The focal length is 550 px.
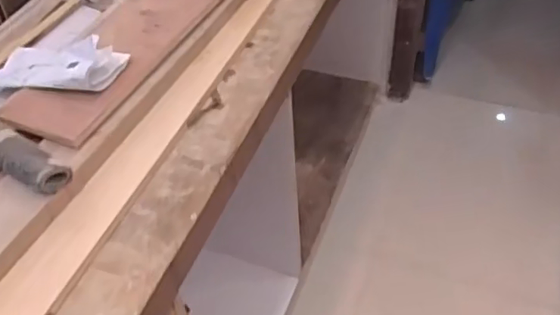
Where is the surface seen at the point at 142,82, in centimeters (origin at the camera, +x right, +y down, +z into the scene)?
(-24.1, -13.1, 96.7)

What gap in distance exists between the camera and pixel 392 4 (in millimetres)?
1994

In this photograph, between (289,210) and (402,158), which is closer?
(289,210)

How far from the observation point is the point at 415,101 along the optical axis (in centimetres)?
230.7

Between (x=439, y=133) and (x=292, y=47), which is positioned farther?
(x=439, y=133)

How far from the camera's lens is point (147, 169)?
0.89 meters

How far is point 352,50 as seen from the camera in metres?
2.18

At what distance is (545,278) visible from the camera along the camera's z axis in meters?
1.70

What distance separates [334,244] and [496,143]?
87.8 centimetres

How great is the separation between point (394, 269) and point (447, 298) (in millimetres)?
191

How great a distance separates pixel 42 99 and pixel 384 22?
1.44 metres

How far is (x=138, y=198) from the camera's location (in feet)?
2.79

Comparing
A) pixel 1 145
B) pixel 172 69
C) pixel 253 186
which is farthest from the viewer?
pixel 253 186

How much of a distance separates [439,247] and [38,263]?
4.731ft

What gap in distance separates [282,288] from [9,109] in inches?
33.98

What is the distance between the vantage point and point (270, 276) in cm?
145.0

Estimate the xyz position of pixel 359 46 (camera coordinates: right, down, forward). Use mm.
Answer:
(314, -439, 2162)

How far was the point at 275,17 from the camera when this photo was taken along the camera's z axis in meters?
1.18

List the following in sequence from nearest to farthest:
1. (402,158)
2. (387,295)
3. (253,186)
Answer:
1. (253,186)
2. (387,295)
3. (402,158)

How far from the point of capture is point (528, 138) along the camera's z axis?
2.24 meters

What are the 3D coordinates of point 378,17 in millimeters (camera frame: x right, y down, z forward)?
(372, -528, 2050)

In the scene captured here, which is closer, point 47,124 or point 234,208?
point 47,124

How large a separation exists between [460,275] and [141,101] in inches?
50.51
